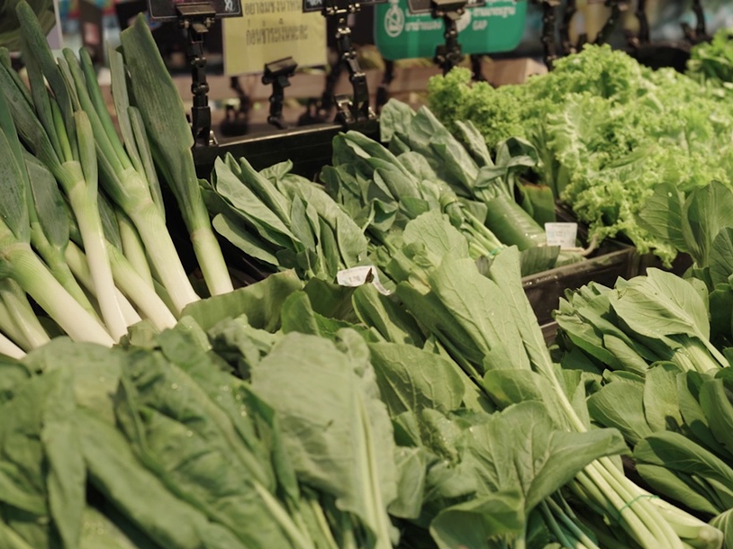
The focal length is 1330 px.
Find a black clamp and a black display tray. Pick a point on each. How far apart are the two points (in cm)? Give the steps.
Black clamp: pixel (278, 85), depth ≈ 202.4 cm
Black display tray: pixel (283, 148), depth ≈ 191.0 cm
Difference in the image plane ≈ 11.3 cm
Depth difference = 202.4 - 191.0 = 11.4 cm
Total distance = sqrt(difference in the image plane^2 + depth difference^2) = sqrt(11.3^2 + 11.4^2) = 16.1 cm
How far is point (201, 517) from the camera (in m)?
1.14
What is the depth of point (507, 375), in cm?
139.8
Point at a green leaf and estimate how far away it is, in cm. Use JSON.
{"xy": [330, 423], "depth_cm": 121.1}
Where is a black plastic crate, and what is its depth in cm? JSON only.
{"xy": [579, 277], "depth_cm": 179.3}
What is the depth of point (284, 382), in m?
1.22
